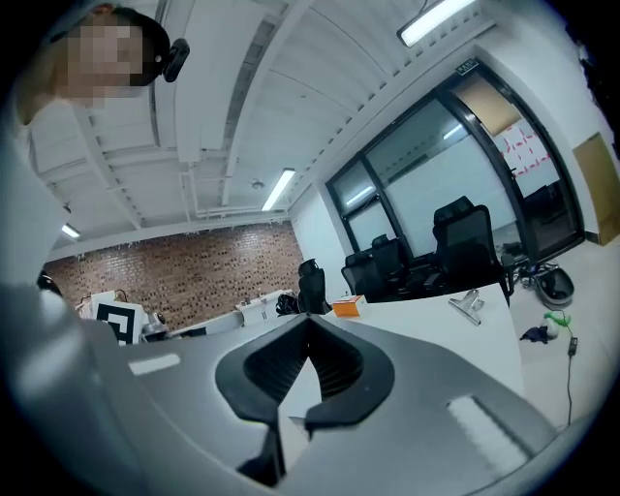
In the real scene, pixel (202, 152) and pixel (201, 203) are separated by 124 centimetres, point to point.
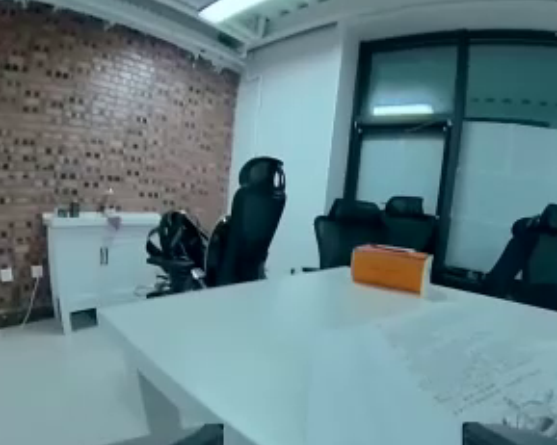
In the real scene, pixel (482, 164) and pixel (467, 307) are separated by 206 centimetres, point to point.
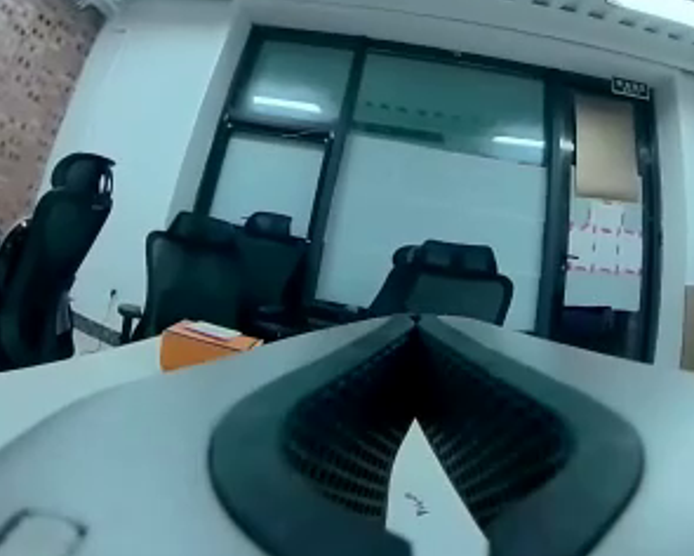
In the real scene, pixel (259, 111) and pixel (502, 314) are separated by 222 centimetres, point to point.
